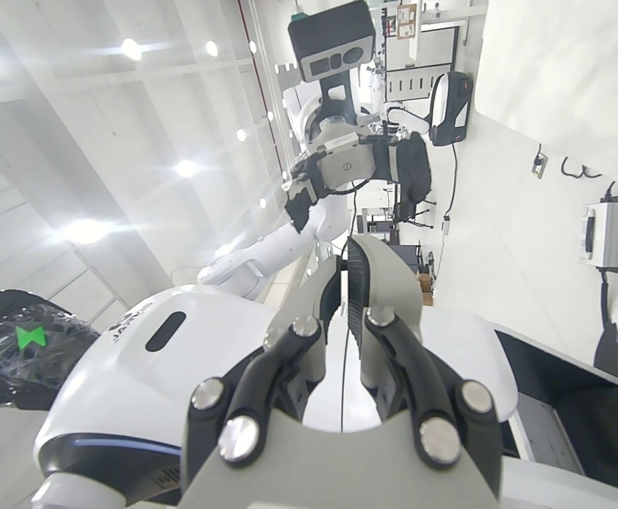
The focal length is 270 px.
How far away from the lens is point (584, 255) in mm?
913

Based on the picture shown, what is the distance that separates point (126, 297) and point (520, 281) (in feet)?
16.955

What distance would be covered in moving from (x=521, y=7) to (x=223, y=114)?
6292mm

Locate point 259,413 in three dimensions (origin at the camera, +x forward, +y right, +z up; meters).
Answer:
(0.065, -0.011, -0.037)

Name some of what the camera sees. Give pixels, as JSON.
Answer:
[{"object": "zip tie", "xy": [345, 368]}]

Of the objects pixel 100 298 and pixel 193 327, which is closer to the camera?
pixel 193 327

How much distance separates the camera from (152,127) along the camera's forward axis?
4.628m

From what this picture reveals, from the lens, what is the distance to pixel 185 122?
512.1 centimetres

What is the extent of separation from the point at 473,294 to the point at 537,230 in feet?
3.997

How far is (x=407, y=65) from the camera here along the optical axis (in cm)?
303.2

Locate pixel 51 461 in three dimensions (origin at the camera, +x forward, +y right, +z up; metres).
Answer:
(0.370, -0.306, -0.250)

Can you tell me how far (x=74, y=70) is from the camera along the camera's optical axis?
12.584ft

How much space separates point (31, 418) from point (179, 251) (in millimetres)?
3757

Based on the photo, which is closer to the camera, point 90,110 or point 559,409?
point 559,409

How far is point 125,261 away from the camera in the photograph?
4.539 m

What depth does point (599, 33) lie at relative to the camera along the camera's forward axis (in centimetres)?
21.3

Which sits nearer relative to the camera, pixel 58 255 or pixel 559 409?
pixel 559 409

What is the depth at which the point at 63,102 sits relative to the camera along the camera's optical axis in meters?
3.736
